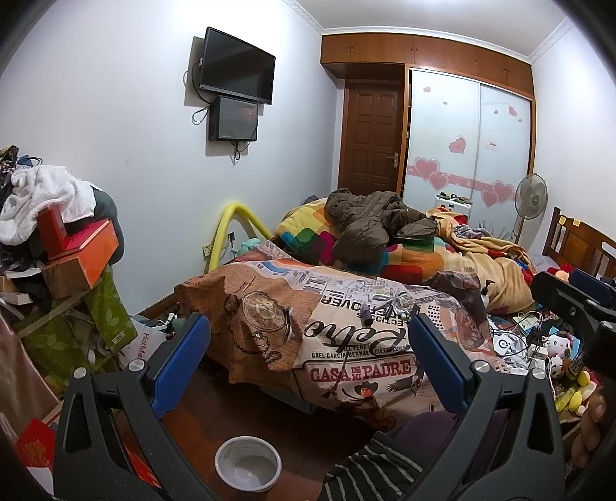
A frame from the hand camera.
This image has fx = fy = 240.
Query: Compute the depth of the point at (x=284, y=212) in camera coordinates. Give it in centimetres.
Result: 231.9 cm
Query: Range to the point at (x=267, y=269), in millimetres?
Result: 819 mm
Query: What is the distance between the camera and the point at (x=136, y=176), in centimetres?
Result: 90.9 cm
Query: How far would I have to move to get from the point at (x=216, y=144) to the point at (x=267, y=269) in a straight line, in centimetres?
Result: 101.2 cm
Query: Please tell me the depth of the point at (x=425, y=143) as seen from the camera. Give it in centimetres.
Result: 207.8 cm
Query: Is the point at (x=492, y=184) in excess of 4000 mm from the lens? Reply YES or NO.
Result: NO
